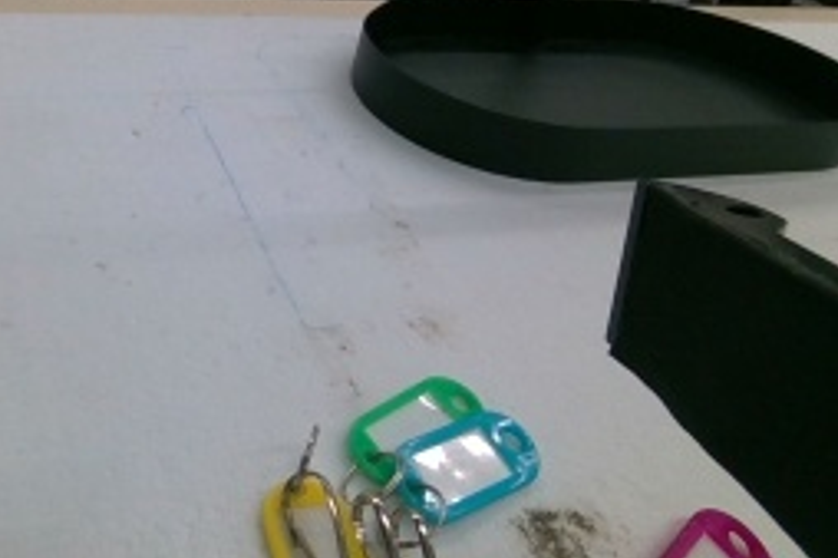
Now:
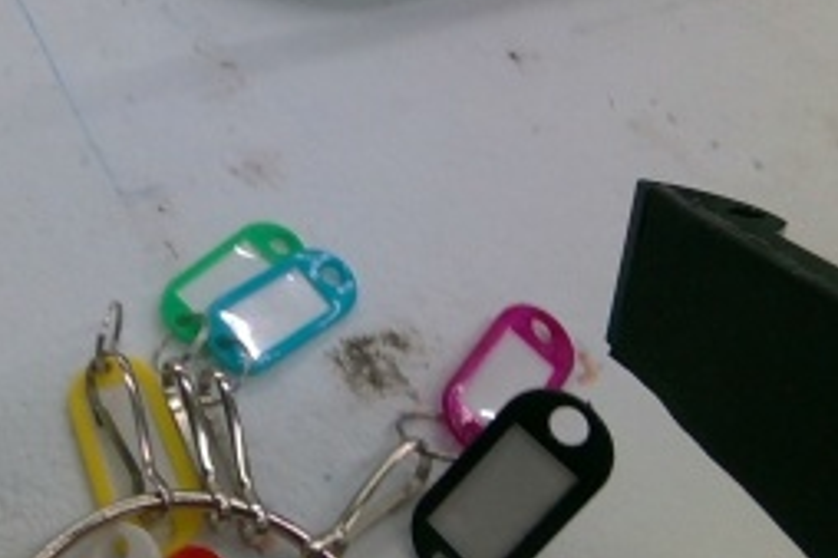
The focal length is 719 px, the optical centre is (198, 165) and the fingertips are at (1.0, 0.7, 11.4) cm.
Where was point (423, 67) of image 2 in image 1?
[590, 258]
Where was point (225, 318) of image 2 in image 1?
[415, 463]
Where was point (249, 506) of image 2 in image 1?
out of view
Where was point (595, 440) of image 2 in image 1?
out of view
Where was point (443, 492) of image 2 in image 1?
out of view
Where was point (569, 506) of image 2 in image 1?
out of view
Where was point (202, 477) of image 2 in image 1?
out of view
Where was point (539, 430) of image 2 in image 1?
out of view
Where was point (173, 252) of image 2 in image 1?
[355, 391]
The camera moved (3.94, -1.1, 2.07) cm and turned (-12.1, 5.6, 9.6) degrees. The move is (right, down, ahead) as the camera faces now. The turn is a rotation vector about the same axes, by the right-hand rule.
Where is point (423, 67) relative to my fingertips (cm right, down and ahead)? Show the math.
In image 1: (590, 258)
Lens distortion: small
Corrected for the turn = (590, 258) rotated by (12.1, -5.6, -9.6) degrees = (502, 47)
Parallax in x = 502 - 423 = 79 px
Pixels from centre = 502 - 198 = 304 px
Depth = (focal length × move right - pixels from centre × move ahead) / parallax = (719 × 3.94 - 304 × 2.07) / 79 = (2832.86 - 629.28) / 79 = 2203.58 / 79 = 27.9 cm
Right of the camera = (x - centre x) × depth / focal length = (423 - 198) × 27.9 / 719 = 8.7 cm
Down from the camera = (y - centre y) × depth / focal length = (67 - 165) × 27.9 / 719 = -3.8 cm
From the fingertips = (right, down, depth) - fingertips = (8.7, -3.8, 27.9) - (1.0, 0.7, 11.4) = (7.7, -4.5, 16.5) cm
Would the fingertips close on that exact spot? no
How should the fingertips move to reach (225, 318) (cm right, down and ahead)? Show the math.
In image 1: (415, 463)
Lens distortion: small
Corrected for the turn = (415, 463) rotated by (12.1, -5.6, -9.6) degrees = (361, 262)
Parallax in x = 361 - 225 = 136 px
Pixels from centre = 361 - 198 = 163 px
Depth = (focal length × move right - pixels from centre × move ahead) / parallax = (719 × 3.94 - 163 × 2.07) / 136 = (2832.86 - 337.41) / 136 = 2495.45 / 136 = 18.3 cm
Right of the camera = (x - centre x) × depth / focal length = (225 - 198) × 18.3 / 719 = 0.7 cm
Down from the camera = (y - centre y) × depth / focal length = (318 - 165) × 18.3 / 719 = 3.9 cm
From the fingertips = (right, down, depth) - fingertips = (0.7, 3.9, 18.3) - (1.0, 0.7, 11.4) = (-0.3, 3.2, 6.9) cm
Would the fingertips close on that exact spot? no
